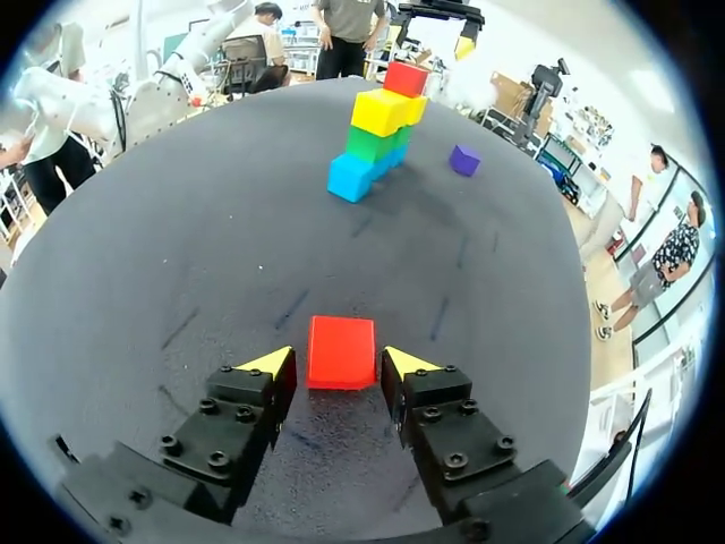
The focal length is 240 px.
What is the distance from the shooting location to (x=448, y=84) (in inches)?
104.37

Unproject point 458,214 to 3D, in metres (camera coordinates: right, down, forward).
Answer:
(0.110, -0.050, 0.218)

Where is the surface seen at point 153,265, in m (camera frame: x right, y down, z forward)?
(-0.146, 0.001, 0.136)

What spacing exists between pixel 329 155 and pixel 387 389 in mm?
235

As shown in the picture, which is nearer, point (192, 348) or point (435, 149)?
point (192, 348)

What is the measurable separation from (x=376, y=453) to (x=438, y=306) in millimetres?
102

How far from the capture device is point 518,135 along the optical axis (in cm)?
176.0

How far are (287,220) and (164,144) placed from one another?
0.911 feet

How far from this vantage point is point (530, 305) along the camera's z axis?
16.4 centimetres

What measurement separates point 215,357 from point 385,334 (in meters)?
0.099

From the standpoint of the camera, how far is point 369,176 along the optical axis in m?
0.198

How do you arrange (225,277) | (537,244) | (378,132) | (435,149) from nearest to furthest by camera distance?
(225,277)
(378,132)
(537,244)
(435,149)

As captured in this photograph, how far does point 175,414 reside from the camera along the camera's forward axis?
86mm

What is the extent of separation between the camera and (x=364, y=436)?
10.0 centimetres

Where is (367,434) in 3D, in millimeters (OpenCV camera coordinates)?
(10, 87, 101)

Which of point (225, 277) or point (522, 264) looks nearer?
point (225, 277)

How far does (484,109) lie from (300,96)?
3.726 m

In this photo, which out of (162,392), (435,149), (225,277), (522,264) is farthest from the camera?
(435,149)

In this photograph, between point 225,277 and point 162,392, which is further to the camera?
point 225,277

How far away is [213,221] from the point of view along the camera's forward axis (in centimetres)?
16.8

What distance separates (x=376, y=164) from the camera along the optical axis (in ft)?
0.637

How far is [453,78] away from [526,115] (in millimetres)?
1658

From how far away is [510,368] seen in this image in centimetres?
12.9
